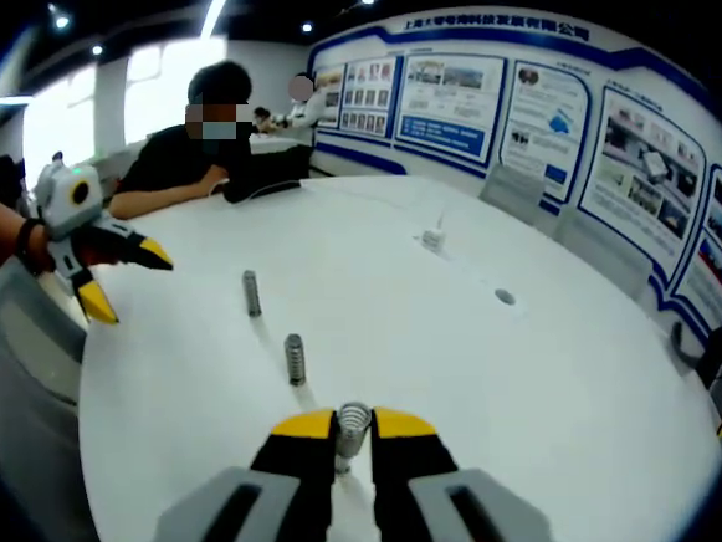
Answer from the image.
1. Tell me how much more distant the spot at (189, 199) is than the spot at (142, 254). [cm] Number only.
39.8
2. Is the spot at (405, 136) nearer than 400 centimetres to the camera or not?
yes
3. Estimate how far from the lens the spot at (245, 331) is. [cm] Number only.
25.9
